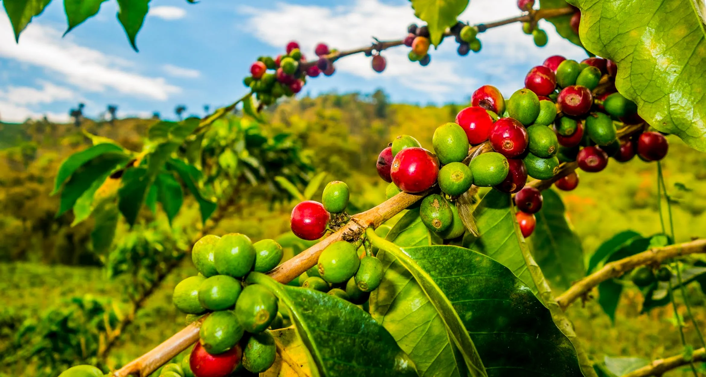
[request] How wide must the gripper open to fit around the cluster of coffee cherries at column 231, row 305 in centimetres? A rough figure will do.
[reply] My estimate is 3 centimetres.
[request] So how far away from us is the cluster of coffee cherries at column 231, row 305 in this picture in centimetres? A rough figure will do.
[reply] I'd estimate 15 centimetres.
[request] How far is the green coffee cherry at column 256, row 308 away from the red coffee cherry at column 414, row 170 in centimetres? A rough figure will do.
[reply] Somewhere around 6 centimetres.
